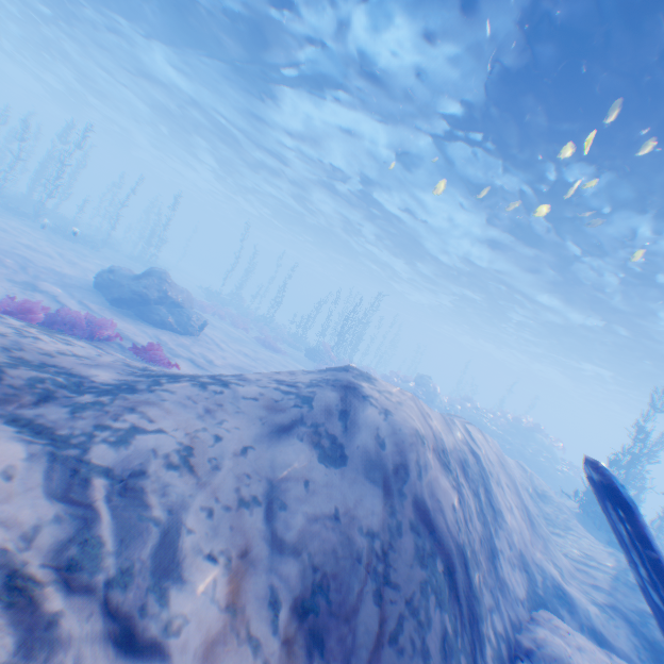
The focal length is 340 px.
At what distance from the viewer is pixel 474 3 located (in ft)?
28.2

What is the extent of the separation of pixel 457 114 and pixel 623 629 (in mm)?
14995

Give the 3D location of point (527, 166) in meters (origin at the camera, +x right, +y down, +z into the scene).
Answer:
(7.53, -6.39, 13.10)

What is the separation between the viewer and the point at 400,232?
27.1 m

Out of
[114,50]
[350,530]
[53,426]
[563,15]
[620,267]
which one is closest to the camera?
[53,426]

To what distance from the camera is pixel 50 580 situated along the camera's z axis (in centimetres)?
215

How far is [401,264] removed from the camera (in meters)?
36.1

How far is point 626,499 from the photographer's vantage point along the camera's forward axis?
16.3 feet

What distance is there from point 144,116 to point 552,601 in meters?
43.1

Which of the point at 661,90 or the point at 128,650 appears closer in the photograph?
the point at 128,650

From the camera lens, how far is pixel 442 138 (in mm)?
14068

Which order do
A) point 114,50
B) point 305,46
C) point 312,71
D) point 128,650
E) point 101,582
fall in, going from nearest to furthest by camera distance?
point 128,650, point 101,582, point 305,46, point 312,71, point 114,50

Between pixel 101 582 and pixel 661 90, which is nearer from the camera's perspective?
pixel 101 582

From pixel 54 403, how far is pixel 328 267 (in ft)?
209

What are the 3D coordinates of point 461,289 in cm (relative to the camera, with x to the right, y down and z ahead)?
(1284, -419, 3379)

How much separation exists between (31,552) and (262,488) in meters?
1.80

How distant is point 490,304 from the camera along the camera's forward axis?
110 ft

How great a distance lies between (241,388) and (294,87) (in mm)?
16647

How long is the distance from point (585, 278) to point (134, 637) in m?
23.3

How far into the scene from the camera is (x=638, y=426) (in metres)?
16.1

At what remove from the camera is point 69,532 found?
2425mm

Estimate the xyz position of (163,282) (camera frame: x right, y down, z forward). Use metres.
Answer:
(-7.90, -2.33, 15.92)

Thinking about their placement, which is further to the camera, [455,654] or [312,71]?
[312,71]
